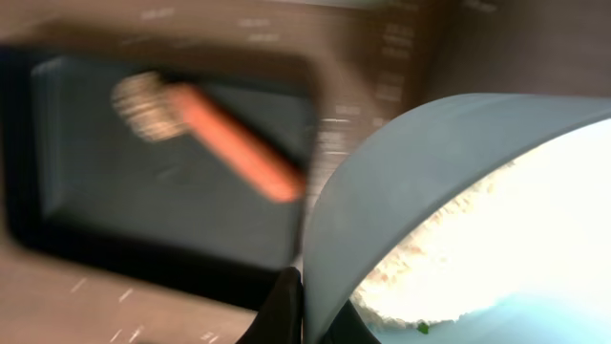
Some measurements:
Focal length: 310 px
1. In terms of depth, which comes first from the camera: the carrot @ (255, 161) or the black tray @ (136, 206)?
carrot
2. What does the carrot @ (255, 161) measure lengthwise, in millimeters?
136
